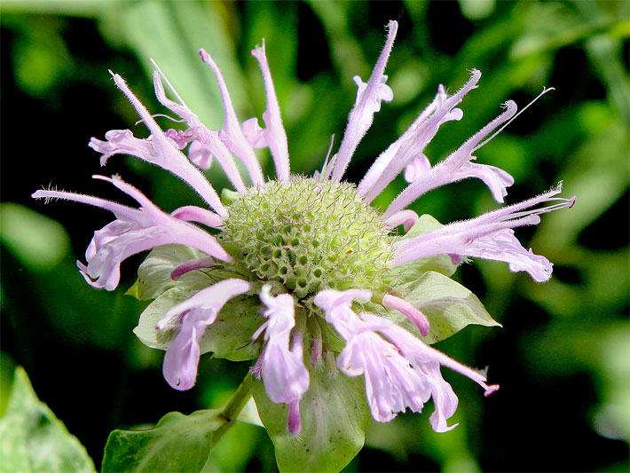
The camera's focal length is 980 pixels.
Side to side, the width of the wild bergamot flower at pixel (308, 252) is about 2 in.
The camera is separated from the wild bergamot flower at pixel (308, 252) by 4 in.
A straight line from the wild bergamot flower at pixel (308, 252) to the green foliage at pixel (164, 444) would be 1 in long.
